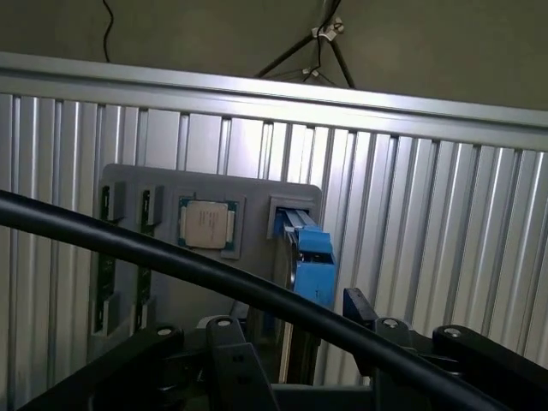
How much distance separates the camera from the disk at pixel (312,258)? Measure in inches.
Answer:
6.6 in.
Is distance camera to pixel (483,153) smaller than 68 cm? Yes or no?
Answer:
yes
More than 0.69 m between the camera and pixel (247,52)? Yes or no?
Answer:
yes
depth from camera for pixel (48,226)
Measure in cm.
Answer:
Pixel (48,226) sits about 6.7 cm away.
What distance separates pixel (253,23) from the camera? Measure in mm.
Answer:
Approximately 1121 mm.
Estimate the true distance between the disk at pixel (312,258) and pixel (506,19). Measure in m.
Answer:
I'd say 1.427 m.
